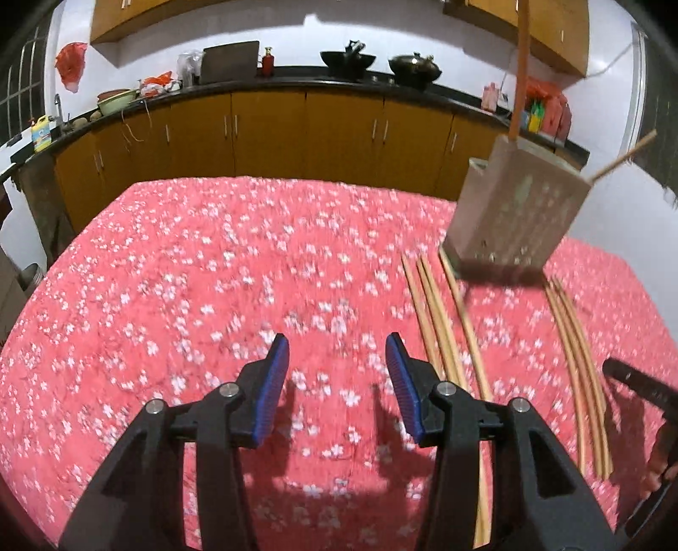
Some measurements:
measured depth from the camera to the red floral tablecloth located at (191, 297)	19 centimetres
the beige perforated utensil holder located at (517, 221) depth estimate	19 centimetres
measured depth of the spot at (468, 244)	22 centimetres
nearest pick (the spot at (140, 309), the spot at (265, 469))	The spot at (265, 469)
